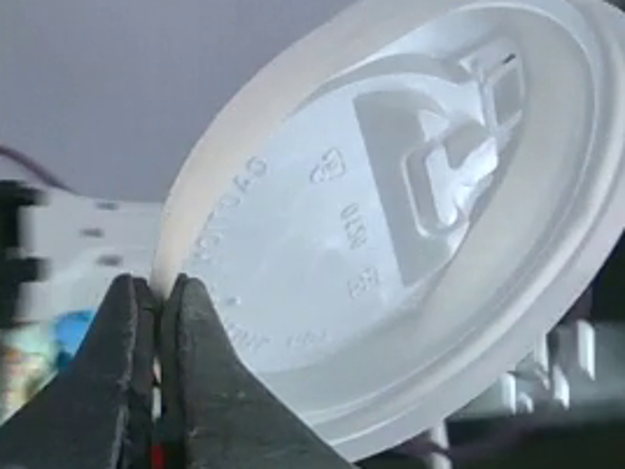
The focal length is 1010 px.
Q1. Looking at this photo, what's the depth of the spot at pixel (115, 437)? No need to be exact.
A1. 3 in

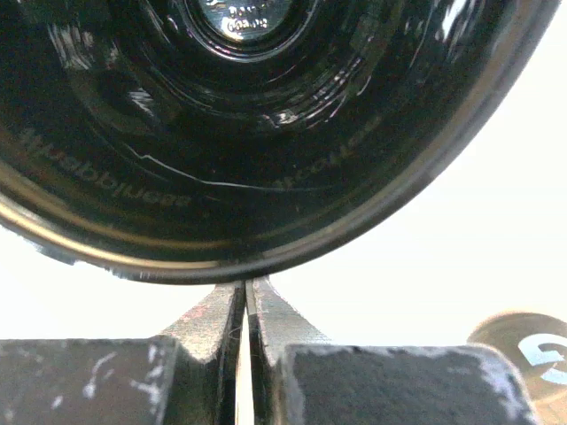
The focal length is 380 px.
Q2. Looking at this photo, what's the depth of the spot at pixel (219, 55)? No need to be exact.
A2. 6 in

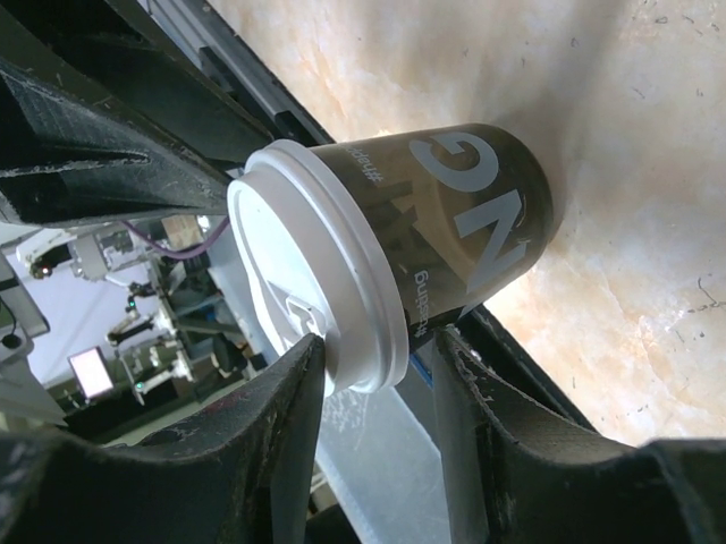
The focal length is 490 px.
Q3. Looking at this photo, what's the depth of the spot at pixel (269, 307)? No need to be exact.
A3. 7 in

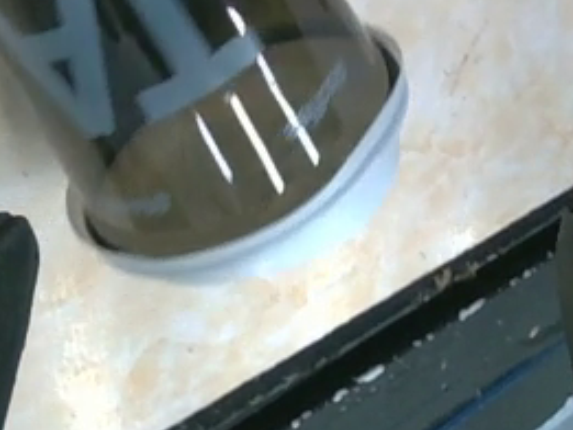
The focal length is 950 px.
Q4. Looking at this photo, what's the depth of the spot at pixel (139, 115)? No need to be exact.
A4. 7 in

